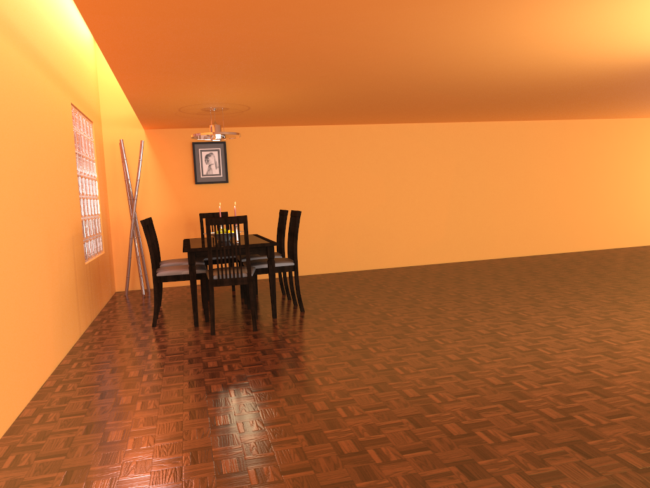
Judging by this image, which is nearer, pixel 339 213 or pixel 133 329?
pixel 133 329

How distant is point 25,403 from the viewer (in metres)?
2.63

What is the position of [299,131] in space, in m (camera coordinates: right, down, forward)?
(-0.29, -1.28, 6.41)

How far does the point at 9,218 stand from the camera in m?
2.58

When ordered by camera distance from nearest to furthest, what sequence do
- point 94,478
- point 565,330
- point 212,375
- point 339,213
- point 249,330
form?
point 94,478, point 212,375, point 565,330, point 249,330, point 339,213

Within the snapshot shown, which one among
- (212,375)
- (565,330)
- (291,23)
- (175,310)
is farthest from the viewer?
(175,310)

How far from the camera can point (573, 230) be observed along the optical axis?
7.37m

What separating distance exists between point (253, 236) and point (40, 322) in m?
2.35

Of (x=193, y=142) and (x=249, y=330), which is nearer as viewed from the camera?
(x=249, y=330)

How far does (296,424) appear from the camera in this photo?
88.7 inches

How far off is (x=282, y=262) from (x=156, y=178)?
239cm

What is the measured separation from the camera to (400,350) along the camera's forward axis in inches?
127

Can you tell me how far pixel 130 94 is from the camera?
412cm

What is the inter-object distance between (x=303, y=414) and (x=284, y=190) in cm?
430

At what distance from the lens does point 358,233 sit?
6667 millimetres

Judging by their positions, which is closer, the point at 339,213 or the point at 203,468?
the point at 203,468

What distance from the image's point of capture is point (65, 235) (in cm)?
376

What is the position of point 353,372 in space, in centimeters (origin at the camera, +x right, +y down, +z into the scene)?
(15, 65, 288)

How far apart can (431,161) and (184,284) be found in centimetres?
325

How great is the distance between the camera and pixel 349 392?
258 cm

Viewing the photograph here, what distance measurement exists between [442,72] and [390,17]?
54.4 inches

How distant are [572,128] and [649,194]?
150cm

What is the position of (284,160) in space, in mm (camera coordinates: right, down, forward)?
(-465, -948, 6393)
